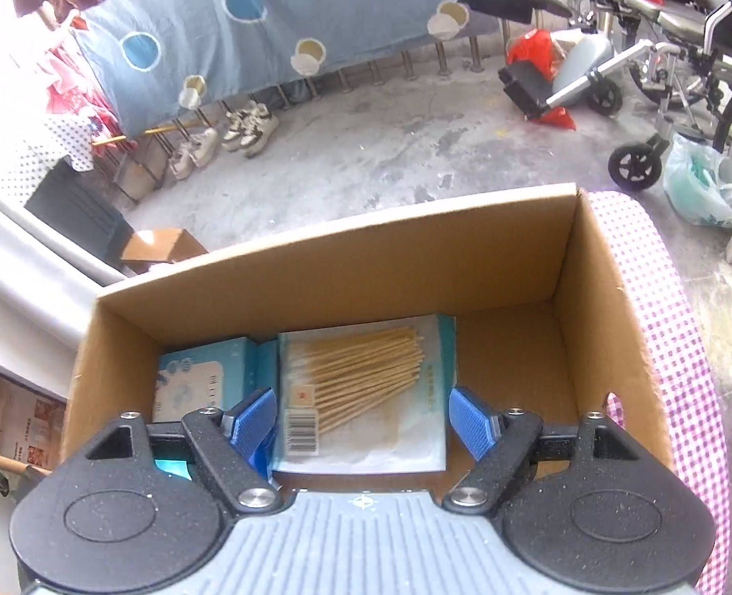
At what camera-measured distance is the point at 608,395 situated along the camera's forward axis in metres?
0.162

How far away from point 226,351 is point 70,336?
896mm

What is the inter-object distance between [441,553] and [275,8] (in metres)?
1.499

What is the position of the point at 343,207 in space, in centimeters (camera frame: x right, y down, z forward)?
(-6.4, -26.0, 102.5)

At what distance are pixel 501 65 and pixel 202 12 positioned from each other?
121.1 centimetres

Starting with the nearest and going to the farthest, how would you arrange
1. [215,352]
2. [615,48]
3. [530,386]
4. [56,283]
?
[530,386]
[215,352]
[615,48]
[56,283]

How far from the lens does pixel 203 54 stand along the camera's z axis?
3.687ft

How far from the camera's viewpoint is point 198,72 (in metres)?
1.200

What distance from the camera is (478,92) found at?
1151 mm

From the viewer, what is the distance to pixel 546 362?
23.3cm

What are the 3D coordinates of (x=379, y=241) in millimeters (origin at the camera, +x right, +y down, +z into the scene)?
(7, -32, 203)

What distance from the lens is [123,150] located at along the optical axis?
142.1 centimetres

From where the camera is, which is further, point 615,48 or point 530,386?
point 615,48

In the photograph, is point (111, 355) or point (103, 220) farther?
point (103, 220)

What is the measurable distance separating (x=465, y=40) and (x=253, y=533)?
1.593 m

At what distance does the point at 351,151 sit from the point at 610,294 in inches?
44.50

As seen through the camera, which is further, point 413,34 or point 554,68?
point 413,34

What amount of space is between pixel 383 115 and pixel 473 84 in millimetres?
386

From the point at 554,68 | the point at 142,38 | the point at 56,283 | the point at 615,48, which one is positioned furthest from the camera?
the point at 142,38

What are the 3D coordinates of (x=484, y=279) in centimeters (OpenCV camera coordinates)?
(7.9, -1.2, 23.3)

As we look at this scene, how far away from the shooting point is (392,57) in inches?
49.22

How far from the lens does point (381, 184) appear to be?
103.2 cm

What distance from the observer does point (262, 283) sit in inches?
9.28
